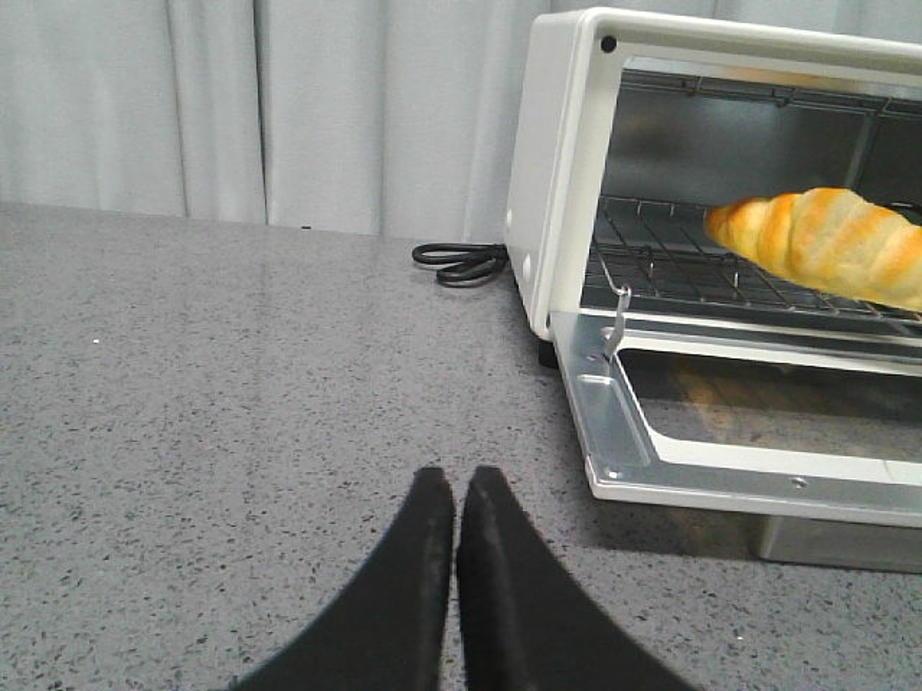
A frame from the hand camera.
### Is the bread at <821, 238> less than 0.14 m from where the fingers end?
no

